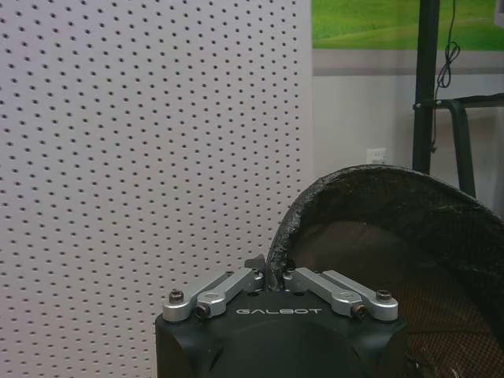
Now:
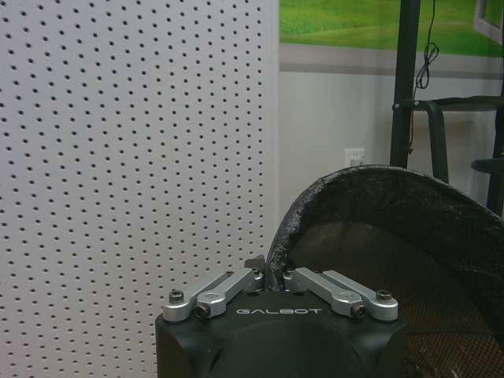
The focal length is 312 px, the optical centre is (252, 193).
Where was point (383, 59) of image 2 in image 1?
[404, 59]
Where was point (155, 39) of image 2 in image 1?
[200, 47]
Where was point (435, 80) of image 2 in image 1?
[456, 78]
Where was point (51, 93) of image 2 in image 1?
[108, 100]
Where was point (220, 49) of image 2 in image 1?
[259, 54]
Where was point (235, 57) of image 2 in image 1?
[273, 61]
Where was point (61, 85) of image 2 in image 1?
[117, 92]
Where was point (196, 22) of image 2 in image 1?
[237, 30]
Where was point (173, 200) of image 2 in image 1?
[216, 198]
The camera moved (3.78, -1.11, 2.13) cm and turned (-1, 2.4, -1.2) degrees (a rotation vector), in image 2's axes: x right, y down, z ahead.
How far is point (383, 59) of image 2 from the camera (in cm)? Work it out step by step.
Match in image 1: (404, 59)
Lens distortion: small
Without the rotation = (404, 59) rotated by (1, -2.4, 1.2) degrees = (392, 58)
Parallax in x = 392 - 383 = 9 px, too small to triangulate
Depth ≈ 107.3 cm
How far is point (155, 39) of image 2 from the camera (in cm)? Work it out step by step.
Match in image 1: (200, 47)
Lens distortion: small
Without the rotation = (200, 47) rotated by (1, -2.4, 1.2) degrees = (189, 38)
Parallax in x = 189 - 155 = 34 px
Pixels from centre = 189 - 252 = -63 px
Depth = (focal length · move right - pixels from centre · move ahead) / parallax = (312 · 3.78 - (-63) · 2.13) / 34 = (1179.36 - (-134.19)) / 34 = 1313.55 / 34 = 38.6 cm
